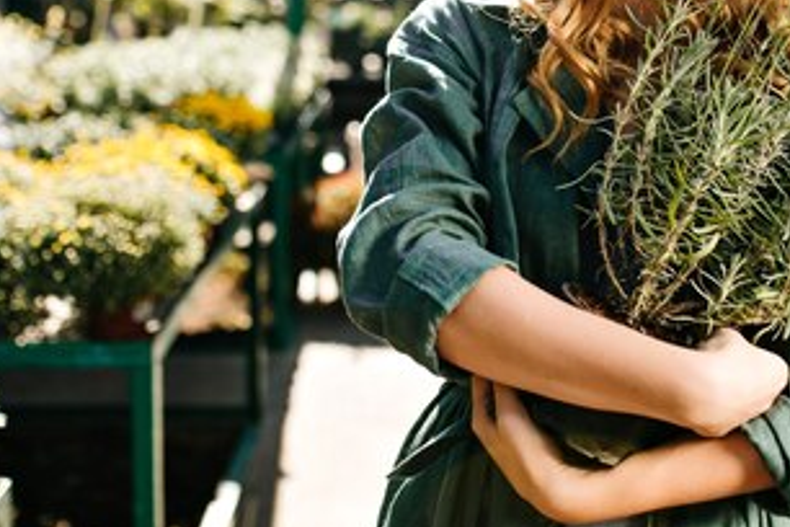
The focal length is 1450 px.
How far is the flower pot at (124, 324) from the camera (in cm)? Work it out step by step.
Edge pixels: (86, 328), (153, 320)
True size: about 13.7 cm
Size in the image = sqrt((153 - 86)^2 + (328 - 320)^2) = 67 px
Depth = focal length * true size / size in the image = 1450 * 13.7 / 67 = 296.5 cm
